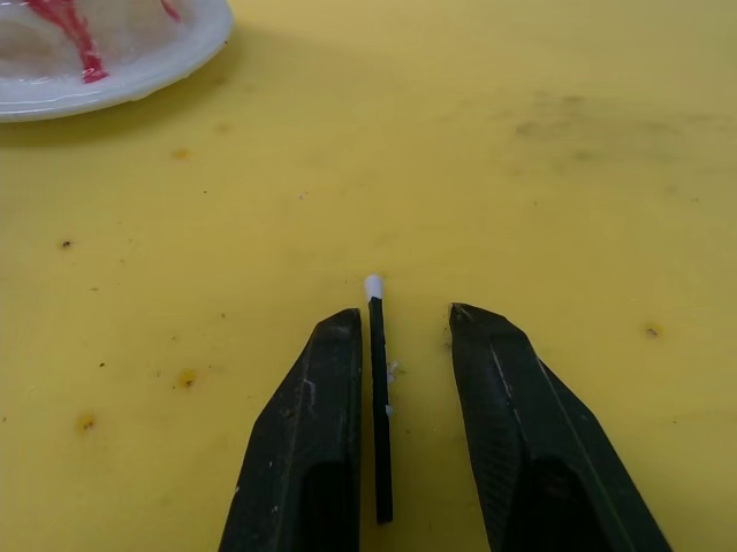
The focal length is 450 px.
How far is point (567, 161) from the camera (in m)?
0.143
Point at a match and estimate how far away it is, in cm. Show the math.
Position in the image: (379, 397)
Endpoints: (374, 274), (386, 522)
Span in the image = √((386 − 374)² + (522 − 274)²) = 248 px
Real span ≈ 5.4 cm
Depth = focal length × real span / span in the image = 450 × 5.4 / 248 = 9.8 cm
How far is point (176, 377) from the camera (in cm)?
9.4
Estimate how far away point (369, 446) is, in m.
0.085
